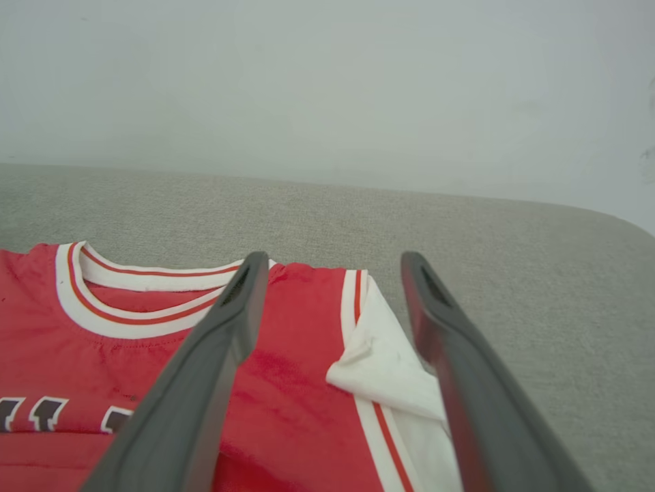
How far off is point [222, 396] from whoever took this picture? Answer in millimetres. It's about 73 mm away.
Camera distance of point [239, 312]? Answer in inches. Its depth is about 3.3 in.
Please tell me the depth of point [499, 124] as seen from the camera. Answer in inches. I'd estimate 18.7 in.
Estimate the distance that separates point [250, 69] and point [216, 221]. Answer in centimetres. Roughly 28.4 cm in a straight line.
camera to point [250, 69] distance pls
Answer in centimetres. 47.6 cm.
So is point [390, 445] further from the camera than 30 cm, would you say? Nope.
